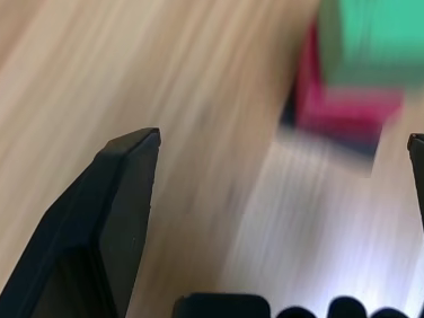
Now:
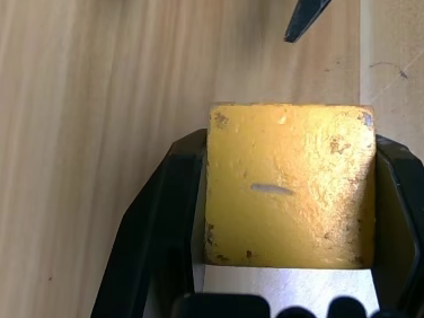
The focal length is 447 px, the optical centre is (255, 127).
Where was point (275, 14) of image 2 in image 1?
out of view
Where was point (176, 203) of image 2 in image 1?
on the gripper
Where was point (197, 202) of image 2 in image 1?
on the gripper
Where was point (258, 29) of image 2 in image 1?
out of view
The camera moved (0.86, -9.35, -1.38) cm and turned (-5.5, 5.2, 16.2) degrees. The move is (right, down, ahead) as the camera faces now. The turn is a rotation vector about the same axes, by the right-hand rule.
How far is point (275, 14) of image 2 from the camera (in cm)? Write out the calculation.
Match in image 1: out of view, so can't triangulate
Depth ≈ 25.4 cm
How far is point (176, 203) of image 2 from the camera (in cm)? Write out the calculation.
Match in image 1: it moves with the camera, so can't triangulate
Depth ≈ 8.9 cm
